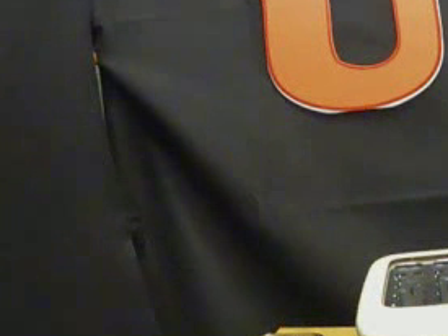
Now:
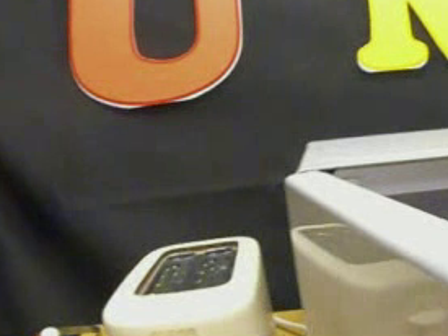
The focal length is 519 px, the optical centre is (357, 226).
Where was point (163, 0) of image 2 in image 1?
[360, 5]
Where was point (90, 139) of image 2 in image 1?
[288, 142]
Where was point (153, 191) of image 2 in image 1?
[356, 197]
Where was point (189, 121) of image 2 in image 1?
[390, 128]
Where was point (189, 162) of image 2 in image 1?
[394, 169]
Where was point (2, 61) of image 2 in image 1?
[192, 60]
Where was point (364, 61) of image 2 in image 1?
out of view
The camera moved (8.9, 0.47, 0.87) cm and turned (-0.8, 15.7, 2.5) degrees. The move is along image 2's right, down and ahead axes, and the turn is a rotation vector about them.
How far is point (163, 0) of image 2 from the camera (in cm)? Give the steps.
Match in image 1: (360, 5)
Lens distortion: too large to triangulate
Estimated depth ≈ 67.0 cm
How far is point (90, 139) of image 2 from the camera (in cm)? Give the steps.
Match in image 1: (288, 142)
Lens distortion: too large to triangulate
Estimated depth ≈ 67.9 cm
